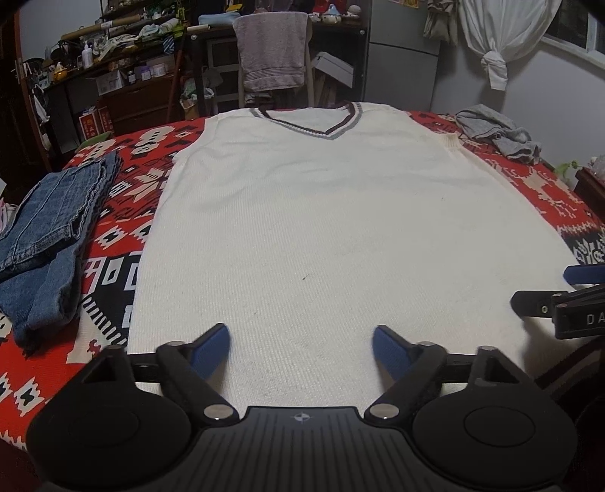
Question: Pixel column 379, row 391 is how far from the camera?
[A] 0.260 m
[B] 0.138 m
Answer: B

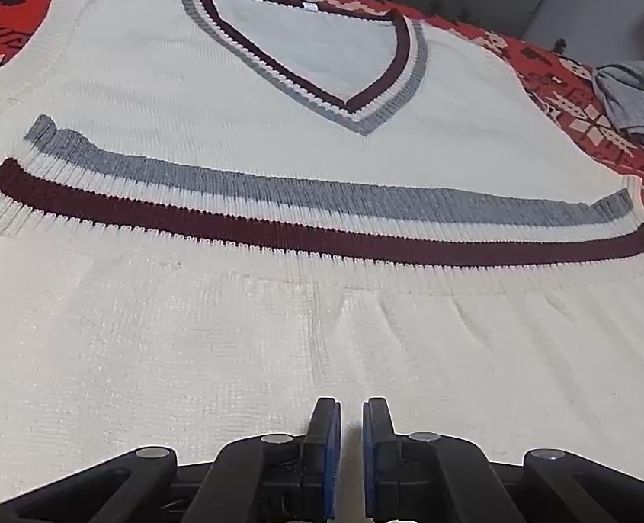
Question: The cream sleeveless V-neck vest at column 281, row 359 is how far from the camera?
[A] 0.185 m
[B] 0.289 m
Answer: A

